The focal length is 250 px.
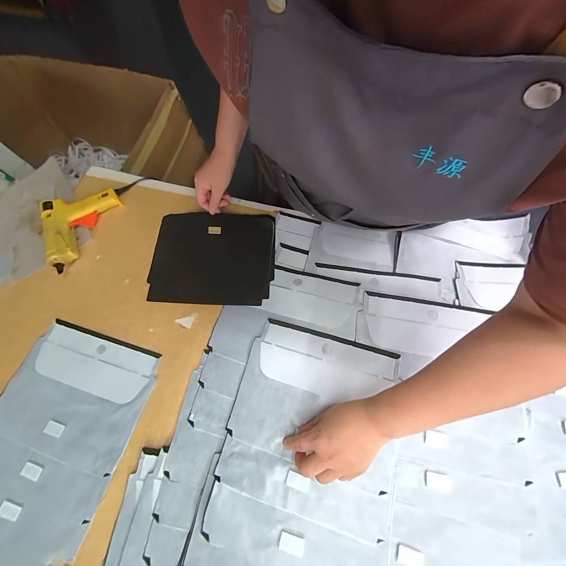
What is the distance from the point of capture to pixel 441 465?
36.2cm

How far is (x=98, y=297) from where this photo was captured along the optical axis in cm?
52.0

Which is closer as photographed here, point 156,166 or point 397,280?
point 397,280

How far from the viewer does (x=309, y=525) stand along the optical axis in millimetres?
345

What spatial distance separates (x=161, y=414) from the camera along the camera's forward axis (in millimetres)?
432

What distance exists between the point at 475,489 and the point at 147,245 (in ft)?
2.32

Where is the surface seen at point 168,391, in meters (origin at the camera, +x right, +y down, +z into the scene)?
(-0.203, 0.193, 0.442)

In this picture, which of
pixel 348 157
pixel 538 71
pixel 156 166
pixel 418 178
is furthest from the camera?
pixel 156 166

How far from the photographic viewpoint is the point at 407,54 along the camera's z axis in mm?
135

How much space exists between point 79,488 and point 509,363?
0.62 m

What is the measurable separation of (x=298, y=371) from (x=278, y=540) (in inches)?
8.66

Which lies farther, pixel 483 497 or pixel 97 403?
pixel 97 403

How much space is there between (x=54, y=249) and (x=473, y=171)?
67.1 centimetres

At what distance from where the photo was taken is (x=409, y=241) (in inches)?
19.17

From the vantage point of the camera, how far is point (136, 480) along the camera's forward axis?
396 mm

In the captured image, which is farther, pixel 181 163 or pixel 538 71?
pixel 181 163

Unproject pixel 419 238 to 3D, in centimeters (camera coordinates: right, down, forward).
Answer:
(26.9, -8.7, 48.9)

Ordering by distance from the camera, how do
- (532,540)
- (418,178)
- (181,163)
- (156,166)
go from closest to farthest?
1. (418,178)
2. (532,540)
3. (156,166)
4. (181,163)

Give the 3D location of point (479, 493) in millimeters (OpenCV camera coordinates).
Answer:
(273, 293, 346)

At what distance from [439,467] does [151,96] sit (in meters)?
1.45

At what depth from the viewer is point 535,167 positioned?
0.16m

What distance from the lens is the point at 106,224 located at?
56.1 centimetres

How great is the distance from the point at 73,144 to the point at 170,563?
1.82m
